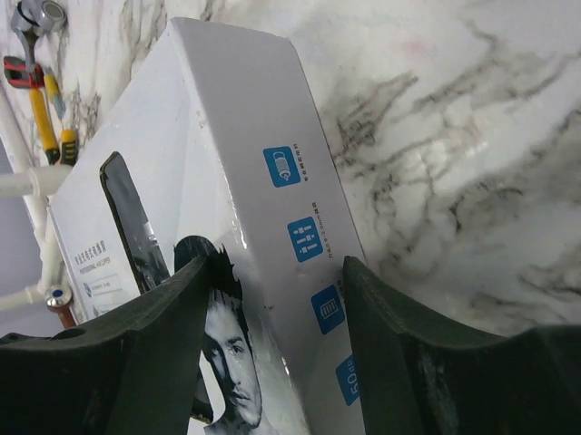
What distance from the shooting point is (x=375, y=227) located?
15.6 centimetres

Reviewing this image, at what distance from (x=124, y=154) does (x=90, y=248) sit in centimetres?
11.1

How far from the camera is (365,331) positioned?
10.3 cm

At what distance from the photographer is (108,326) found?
3.11 inches

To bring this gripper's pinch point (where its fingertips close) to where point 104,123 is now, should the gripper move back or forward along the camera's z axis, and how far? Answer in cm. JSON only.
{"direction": "forward", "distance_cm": 3.4}

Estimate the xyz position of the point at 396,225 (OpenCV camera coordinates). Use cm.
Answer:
(4.3, 0.2, 14.9)

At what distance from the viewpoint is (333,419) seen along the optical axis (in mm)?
133

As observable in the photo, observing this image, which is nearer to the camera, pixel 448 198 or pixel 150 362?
pixel 150 362

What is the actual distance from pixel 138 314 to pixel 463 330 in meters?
0.075

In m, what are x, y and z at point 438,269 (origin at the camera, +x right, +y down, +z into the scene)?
(0.057, 0.020, 0.140)

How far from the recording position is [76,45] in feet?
1.121

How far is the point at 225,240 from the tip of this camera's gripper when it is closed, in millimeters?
28

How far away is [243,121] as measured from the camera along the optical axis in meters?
0.134

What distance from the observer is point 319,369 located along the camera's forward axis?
5.21 inches

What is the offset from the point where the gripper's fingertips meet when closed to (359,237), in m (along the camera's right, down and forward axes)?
(0.036, -0.011, 0.014)

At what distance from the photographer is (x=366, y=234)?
6.30 inches

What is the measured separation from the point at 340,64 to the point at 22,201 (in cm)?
88.3

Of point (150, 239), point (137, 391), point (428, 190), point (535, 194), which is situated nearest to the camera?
point (137, 391)

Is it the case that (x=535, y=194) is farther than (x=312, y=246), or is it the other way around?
(x=312, y=246)

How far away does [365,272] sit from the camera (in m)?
0.122

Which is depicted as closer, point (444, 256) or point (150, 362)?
point (150, 362)

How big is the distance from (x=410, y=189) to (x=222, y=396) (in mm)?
124

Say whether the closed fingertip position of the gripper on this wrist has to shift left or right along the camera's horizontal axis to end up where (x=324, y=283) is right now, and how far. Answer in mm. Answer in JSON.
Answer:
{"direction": "right", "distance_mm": 19}

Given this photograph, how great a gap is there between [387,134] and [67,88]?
1.291 ft

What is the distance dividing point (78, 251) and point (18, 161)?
0.422 m

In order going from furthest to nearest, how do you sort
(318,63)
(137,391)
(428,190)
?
(318,63), (428,190), (137,391)

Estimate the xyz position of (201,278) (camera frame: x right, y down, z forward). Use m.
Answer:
(-0.033, 0.021, 0.126)
